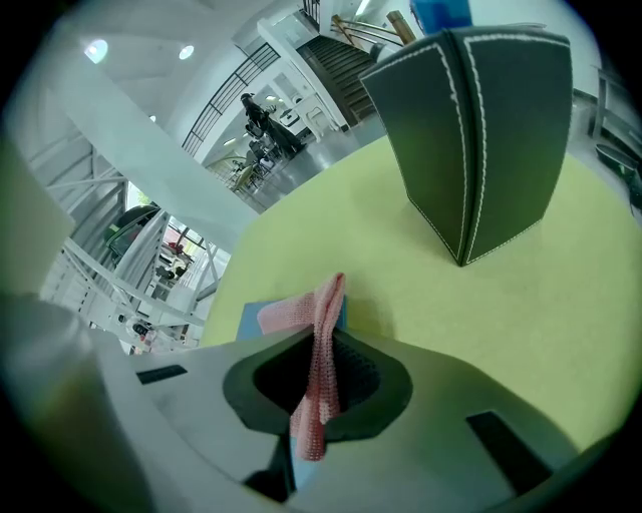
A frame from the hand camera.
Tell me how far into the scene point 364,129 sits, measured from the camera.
Roughly 142.1 cm.
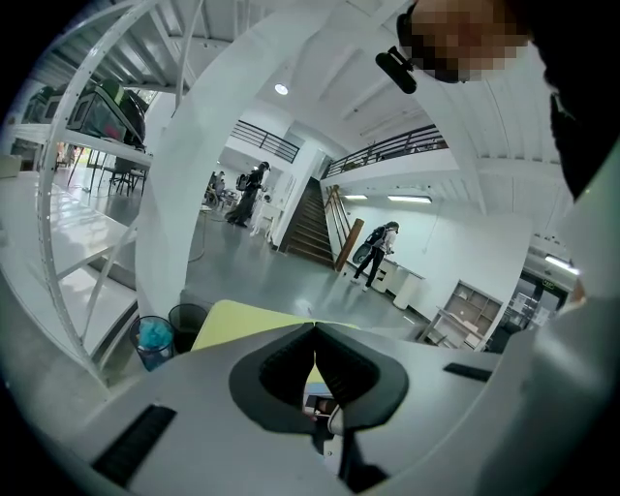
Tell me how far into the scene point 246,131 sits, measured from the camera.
Roughly 471.7 cm.
